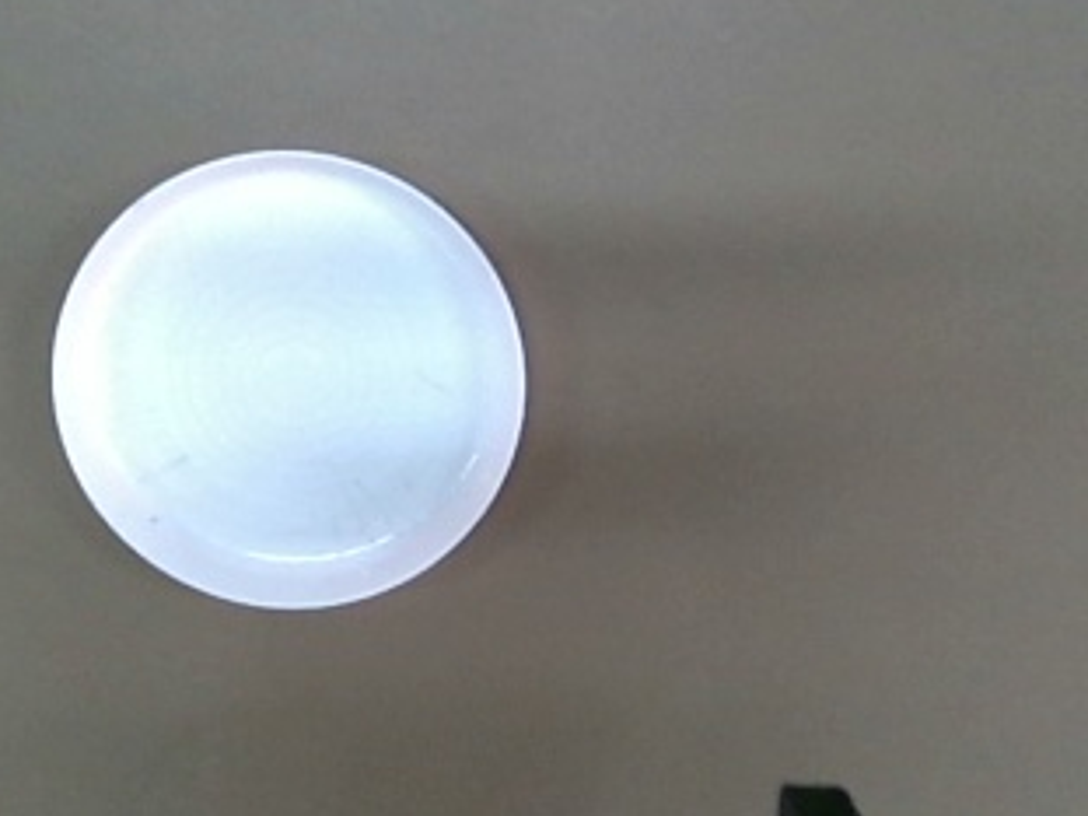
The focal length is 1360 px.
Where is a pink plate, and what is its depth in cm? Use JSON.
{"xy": [288, 379], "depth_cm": 54.3}
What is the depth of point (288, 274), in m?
0.53
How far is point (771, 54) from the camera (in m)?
0.52
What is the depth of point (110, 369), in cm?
53.8
